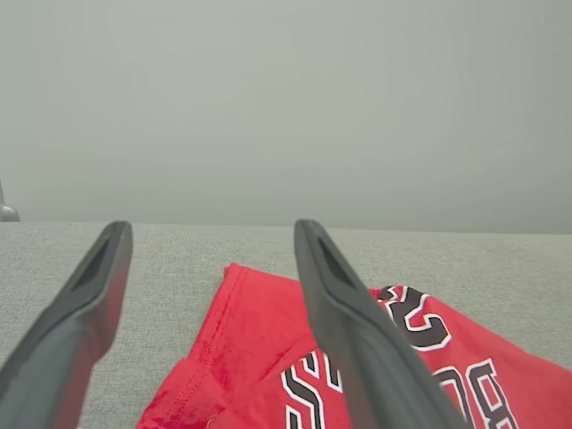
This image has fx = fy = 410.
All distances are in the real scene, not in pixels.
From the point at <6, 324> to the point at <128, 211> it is 431 mm.
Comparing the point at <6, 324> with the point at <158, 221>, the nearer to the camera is the point at <6, 324>.
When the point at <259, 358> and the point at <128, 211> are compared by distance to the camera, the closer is the point at <259, 358>.
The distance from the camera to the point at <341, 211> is 740 mm.
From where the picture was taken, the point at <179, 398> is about 226 mm away.
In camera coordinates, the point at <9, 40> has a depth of 529 mm.
